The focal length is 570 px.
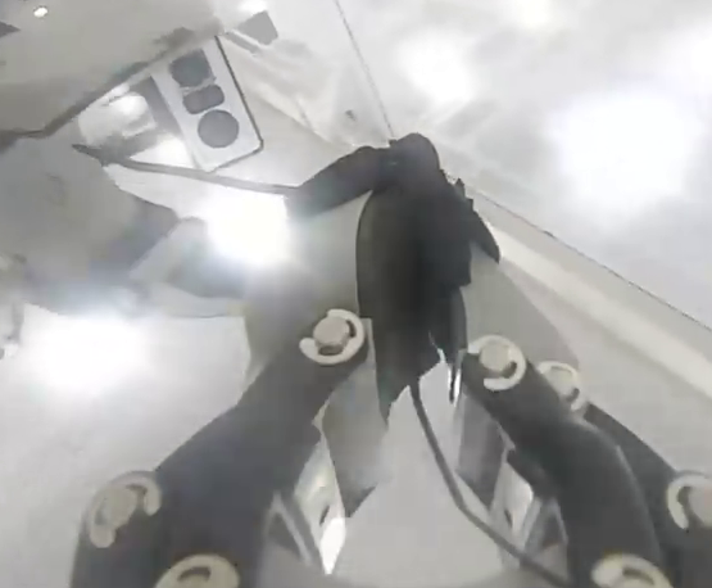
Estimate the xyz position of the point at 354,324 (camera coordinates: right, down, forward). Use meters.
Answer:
(0.001, 0.004, 0.097)

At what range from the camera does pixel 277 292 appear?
0.370ft

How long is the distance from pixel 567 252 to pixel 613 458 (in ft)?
17.363

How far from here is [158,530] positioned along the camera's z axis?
7.4 cm

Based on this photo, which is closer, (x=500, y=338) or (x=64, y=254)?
(x=500, y=338)

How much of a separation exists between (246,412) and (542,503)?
43mm

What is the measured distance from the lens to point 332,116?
637.5 centimetres

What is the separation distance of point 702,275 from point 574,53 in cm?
249.0

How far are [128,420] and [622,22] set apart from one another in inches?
226.56

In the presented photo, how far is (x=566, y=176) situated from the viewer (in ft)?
16.791

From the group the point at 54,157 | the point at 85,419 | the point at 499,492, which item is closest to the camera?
the point at 499,492

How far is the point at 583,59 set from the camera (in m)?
5.092

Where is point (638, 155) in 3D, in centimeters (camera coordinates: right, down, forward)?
(252.9, -123.8, 468.9)

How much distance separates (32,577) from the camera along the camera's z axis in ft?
17.103

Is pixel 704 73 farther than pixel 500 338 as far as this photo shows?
Yes

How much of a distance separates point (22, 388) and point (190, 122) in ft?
19.471

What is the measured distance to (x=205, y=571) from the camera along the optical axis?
2.67 inches

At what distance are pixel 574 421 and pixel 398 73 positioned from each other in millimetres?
6623

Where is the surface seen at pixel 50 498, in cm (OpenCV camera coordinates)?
(-249.1, 163.6, 546.7)

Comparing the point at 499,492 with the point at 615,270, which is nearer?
the point at 499,492

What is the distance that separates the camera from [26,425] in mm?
5513

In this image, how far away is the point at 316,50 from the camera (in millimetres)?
6176

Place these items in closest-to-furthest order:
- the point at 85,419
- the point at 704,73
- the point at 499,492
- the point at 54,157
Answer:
the point at 499,492, the point at 54,157, the point at 704,73, the point at 85,419
